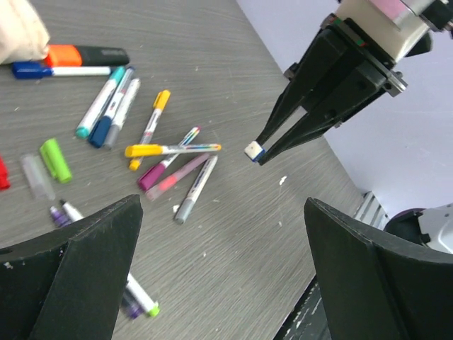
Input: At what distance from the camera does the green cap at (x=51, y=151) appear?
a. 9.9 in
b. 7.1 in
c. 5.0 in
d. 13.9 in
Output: a
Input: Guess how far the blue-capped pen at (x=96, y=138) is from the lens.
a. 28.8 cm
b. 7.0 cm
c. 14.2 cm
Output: a
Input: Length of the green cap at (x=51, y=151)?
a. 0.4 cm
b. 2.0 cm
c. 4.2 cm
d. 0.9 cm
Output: c
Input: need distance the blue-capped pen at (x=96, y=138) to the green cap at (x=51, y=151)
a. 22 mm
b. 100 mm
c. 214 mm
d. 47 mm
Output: d
